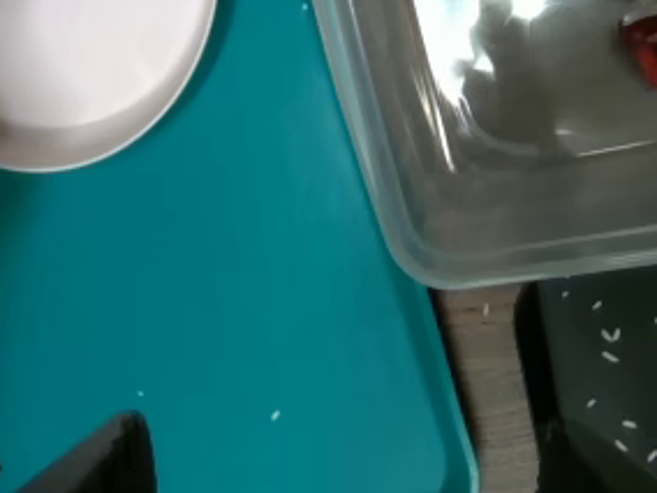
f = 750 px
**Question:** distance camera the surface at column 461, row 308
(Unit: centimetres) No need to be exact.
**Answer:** 33 centimetres.

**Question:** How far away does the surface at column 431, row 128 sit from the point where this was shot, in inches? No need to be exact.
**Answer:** 12 inches.

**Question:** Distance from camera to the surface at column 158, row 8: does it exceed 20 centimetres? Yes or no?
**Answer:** Yes.

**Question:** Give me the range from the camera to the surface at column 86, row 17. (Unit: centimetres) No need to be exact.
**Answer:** 33 centimetres.

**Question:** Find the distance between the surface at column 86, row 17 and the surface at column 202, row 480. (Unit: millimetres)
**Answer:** 232 millimetres.

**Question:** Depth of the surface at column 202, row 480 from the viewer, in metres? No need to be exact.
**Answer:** 0.39 metres.

